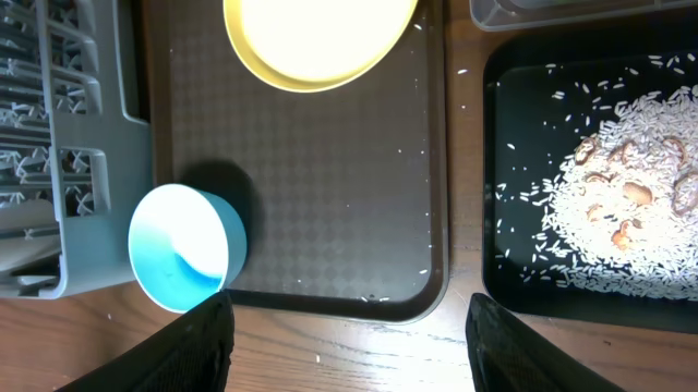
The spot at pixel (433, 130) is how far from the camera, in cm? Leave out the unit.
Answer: 28.8
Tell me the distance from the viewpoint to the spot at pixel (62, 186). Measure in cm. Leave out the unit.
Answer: 30.9
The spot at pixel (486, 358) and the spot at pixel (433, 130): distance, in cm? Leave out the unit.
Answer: 22.3
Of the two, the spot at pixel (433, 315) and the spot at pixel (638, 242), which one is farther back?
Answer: spot at pixel (433, 315)
